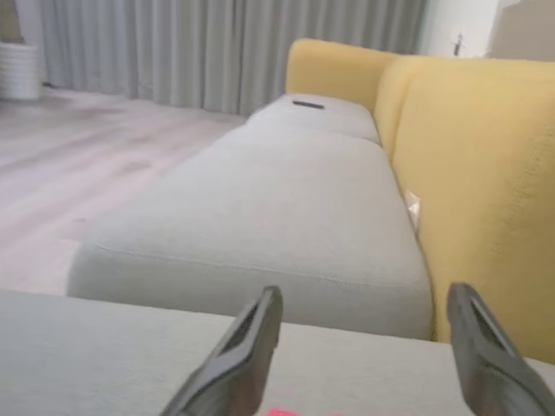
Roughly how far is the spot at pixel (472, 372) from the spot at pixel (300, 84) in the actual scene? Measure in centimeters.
approximately 292.0 cm

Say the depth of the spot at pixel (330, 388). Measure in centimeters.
approximately 33.2 cm

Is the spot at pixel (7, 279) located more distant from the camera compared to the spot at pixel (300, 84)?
no

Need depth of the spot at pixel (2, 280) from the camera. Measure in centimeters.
approximately 114.0 cm

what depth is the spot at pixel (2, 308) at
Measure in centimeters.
approximately 43.2 cm

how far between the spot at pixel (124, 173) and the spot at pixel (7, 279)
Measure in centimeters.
approximately 93.0 cm

